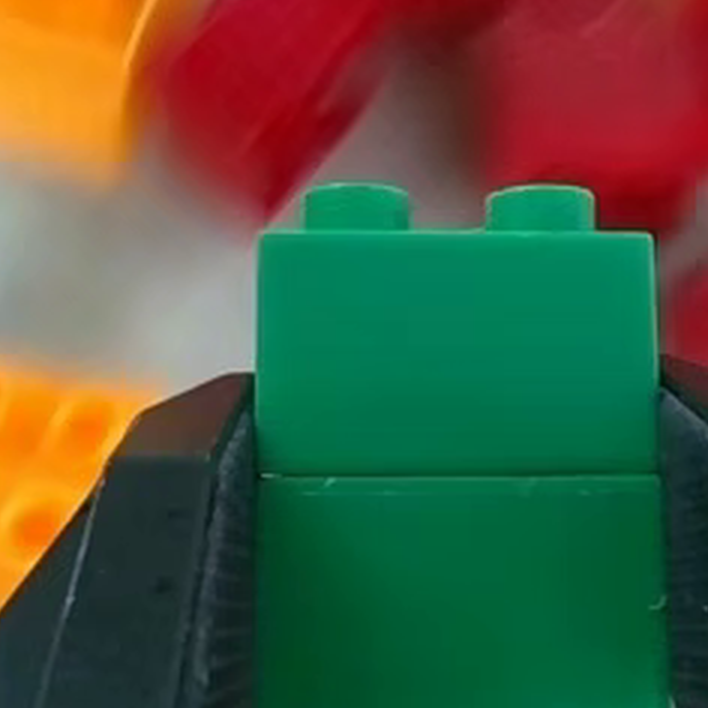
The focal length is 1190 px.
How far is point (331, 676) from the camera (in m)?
0.09
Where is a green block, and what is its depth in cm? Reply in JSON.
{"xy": [418, 352], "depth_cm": 9.1}
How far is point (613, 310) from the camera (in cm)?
9.3
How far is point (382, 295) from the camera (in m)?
0.09
